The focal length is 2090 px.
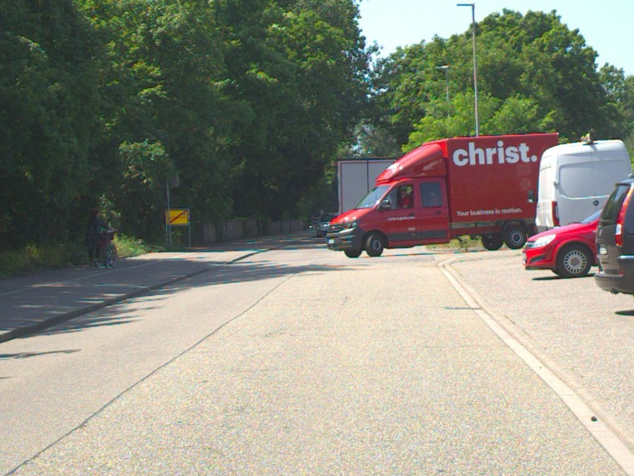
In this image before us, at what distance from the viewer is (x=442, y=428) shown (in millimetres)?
13677

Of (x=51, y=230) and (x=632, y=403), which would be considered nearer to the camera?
(x=632, y=403)

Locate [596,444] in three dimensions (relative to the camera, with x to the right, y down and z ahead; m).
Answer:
(1.70, 1.24, 12.65)

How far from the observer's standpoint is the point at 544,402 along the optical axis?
49.7ft

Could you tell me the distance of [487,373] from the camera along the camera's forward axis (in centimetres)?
1781

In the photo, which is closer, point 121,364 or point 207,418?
point 207,418

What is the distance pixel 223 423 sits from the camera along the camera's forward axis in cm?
1425

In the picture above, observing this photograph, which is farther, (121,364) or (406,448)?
(121,364)

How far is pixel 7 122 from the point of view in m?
54.6

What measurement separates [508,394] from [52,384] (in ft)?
15.1

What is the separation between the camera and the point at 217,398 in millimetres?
16150

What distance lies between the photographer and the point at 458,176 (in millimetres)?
61719

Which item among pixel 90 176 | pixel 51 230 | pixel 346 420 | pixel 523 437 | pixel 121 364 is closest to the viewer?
pixel 523 437

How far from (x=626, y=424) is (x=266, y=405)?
10.0ft

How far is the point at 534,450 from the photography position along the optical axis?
12.4 m

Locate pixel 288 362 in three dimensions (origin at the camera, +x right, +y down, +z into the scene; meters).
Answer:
(-0.27, 1.16, 19.64)

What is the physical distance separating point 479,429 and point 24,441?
299cm

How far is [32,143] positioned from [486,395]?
38.4 meters

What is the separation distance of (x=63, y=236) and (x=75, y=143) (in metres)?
9.71

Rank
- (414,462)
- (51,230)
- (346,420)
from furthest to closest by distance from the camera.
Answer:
(51,230)
(346,420)
(414,462)

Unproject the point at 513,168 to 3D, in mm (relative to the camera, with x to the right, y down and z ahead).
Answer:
(5846, -2040, 61998)

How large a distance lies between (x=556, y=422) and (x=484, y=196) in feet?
158

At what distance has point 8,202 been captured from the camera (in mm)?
57901
